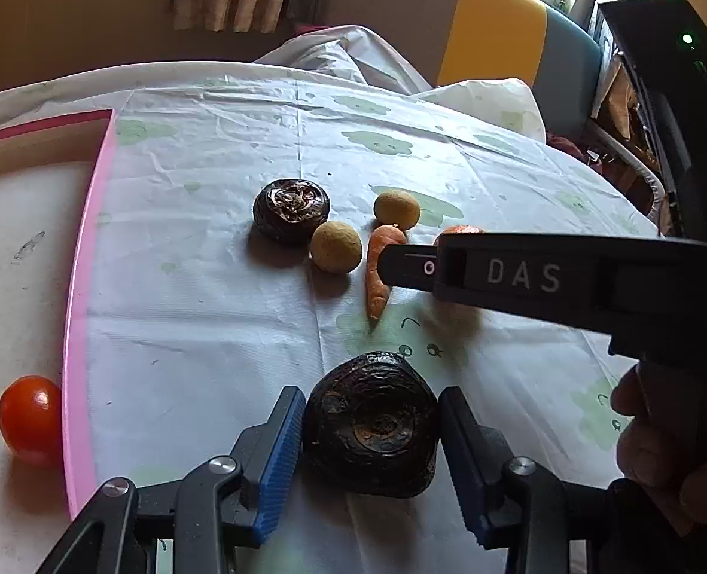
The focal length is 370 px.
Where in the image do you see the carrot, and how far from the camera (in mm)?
(378, 293), 173 mm

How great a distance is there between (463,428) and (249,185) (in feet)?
0.637

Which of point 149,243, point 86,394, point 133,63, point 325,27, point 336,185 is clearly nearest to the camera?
point 86,394

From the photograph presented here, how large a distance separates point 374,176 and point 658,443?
251mm

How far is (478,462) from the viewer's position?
0.252 feet

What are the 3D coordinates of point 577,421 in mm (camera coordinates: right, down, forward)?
(114, 68, 154)

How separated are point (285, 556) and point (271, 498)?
37 mm

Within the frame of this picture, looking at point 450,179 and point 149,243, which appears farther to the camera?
point 450,179

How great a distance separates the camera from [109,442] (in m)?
0.098

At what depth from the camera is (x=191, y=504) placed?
6.2cm

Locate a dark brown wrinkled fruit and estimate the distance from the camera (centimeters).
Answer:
[373,425], 10.9 centimeters

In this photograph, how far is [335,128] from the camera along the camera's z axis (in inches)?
12.43

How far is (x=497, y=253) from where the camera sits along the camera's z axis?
7.4 centimetres

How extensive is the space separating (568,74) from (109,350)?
5.043 feet

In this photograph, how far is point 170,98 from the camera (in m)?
0.286

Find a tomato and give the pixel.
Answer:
(29, 419)

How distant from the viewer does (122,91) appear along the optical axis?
276 mm

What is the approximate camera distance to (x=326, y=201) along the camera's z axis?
0.654 feet

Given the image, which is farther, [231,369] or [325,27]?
[325,27]

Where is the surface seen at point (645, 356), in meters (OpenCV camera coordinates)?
(0.049, 0.011, 0.047)
